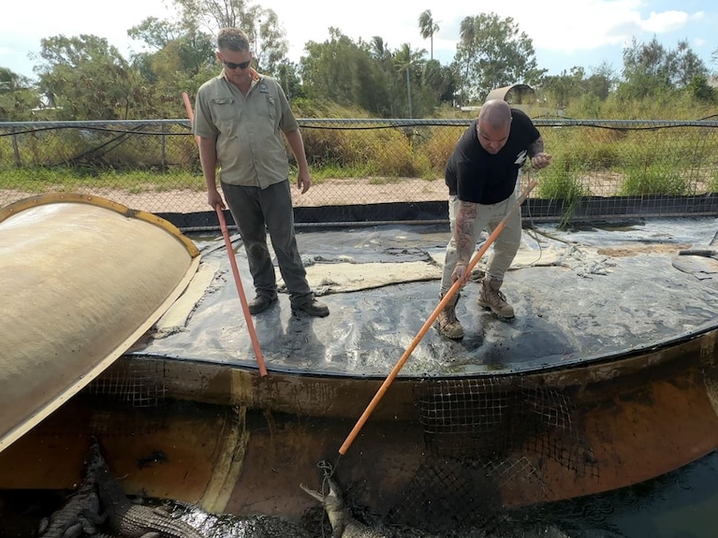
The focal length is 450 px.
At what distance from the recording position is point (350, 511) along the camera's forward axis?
2496 millimetres

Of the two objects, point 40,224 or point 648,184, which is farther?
point 648,184

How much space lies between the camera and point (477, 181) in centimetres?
270

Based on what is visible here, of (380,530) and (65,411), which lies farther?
(65,411)

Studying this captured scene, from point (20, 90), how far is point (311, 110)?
11.5 metres

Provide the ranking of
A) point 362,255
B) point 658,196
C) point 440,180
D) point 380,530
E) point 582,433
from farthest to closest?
point 440,180 → point 658,196 → point 362,255 → point 582,433 → point 380,530

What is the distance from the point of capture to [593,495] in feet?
8.99

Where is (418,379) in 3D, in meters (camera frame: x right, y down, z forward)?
(0.34, 0.63, 2.56)

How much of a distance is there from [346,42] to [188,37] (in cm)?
1505

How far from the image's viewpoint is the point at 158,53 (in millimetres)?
28560

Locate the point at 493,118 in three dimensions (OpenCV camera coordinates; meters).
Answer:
(0.73, -0.82, 2.47)

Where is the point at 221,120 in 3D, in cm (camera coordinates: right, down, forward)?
(-87, -94, 281)

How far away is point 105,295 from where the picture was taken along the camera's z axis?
2.81 meters

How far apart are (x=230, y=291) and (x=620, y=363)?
2.81 meters

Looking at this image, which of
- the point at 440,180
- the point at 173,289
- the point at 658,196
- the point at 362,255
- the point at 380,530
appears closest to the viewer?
the point at 380,530

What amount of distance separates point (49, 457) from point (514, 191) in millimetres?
3456

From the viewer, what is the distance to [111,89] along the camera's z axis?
42.4 feet

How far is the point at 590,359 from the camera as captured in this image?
105 inches

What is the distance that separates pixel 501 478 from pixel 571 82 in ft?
97.3

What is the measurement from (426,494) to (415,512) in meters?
0.12

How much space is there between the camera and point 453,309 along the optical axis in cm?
304

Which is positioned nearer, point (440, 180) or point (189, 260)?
point (189, 260)

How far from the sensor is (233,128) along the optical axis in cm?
282
